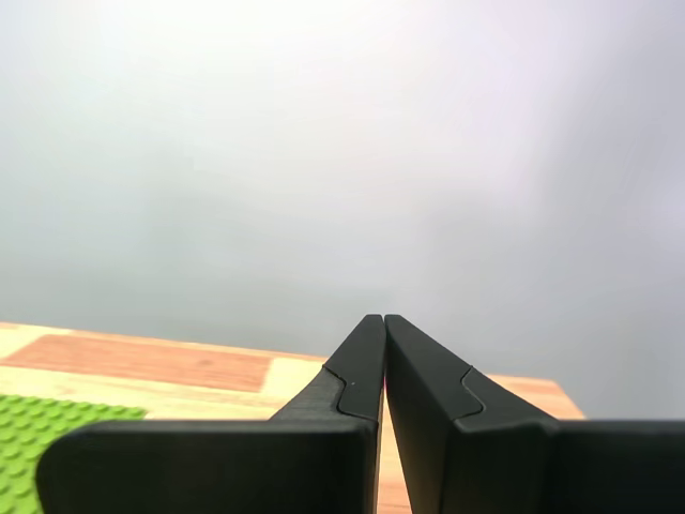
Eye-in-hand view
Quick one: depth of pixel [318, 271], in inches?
41.3 inches.
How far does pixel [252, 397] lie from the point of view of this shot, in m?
0.440 meters.
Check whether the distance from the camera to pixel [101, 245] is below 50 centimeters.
No.
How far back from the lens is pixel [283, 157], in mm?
980 millimeters.
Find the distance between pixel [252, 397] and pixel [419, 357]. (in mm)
399 millimeters.
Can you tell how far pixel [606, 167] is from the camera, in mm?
967 millimeters.
